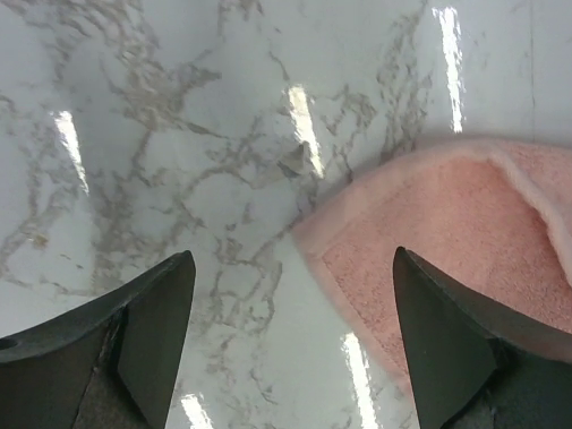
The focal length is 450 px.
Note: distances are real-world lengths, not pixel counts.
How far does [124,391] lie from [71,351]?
0.98 inches

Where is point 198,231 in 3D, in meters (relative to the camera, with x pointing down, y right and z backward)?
(0.006, -0.032, -0.167)

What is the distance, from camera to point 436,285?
0.366ft

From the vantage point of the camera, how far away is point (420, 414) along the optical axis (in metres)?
0.120

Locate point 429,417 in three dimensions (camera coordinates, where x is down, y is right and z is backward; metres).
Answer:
(0.051, 0.036, -0.112)

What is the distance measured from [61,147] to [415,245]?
0.462 feet

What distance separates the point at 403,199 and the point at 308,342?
0.246 ft

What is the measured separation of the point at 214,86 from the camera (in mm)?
151

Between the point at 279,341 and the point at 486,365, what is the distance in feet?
0.408

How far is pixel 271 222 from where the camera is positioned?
0.173 m

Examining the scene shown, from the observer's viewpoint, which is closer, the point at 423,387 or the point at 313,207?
the point at 423,387

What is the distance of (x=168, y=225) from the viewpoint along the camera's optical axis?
16.3 cm

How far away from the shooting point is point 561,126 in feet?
0.634

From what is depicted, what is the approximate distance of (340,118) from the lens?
0.544 feet

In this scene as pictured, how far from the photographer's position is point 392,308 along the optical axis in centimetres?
19.8

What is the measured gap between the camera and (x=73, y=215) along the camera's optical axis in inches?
6.04

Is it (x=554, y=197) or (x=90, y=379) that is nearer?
(x=90, y=379)

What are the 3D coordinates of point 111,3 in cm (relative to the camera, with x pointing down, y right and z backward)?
(-6.5, -5.3, -13.5)

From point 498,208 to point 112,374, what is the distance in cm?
16.8

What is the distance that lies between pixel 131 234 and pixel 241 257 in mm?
42

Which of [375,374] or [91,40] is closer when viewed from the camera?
[91,40]

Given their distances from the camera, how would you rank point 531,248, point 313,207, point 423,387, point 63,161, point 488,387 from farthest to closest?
point 531,248 → point 313,207 → point 63,161 → point 423,387 → point 488,387

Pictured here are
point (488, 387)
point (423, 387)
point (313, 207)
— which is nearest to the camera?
point (488, 387)
